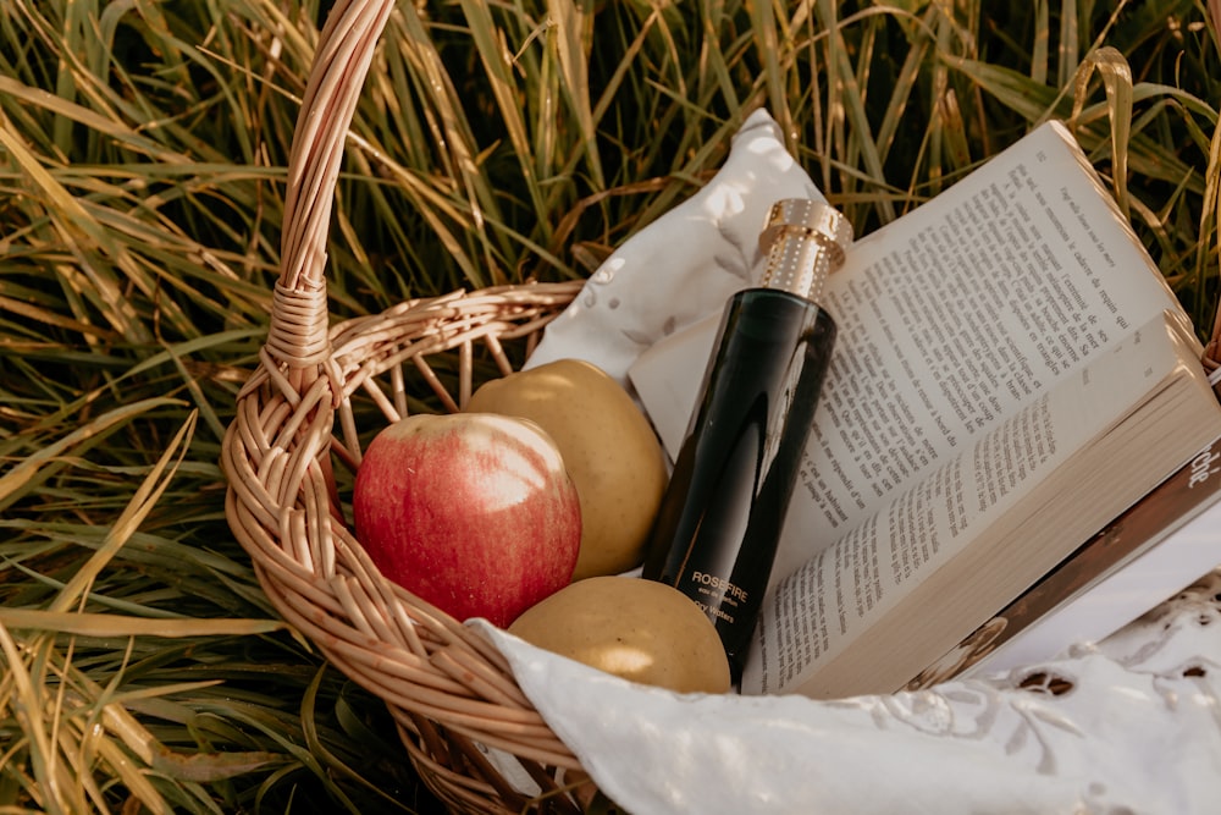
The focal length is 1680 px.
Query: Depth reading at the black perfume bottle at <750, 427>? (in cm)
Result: 52.0 cm.
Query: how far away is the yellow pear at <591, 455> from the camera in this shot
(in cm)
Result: 54.0 cm.
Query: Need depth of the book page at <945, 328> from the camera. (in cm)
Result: 54.5 cm.
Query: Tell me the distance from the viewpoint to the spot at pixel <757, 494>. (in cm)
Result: 51.9 cm.
